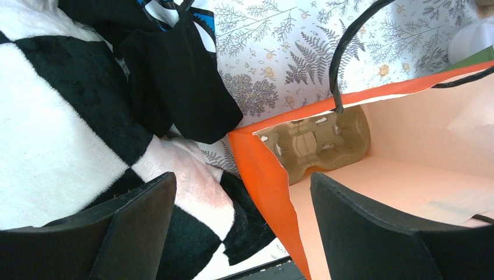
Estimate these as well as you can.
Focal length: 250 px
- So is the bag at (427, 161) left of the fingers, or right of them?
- Right.
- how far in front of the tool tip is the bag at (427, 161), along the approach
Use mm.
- ~96 mm.
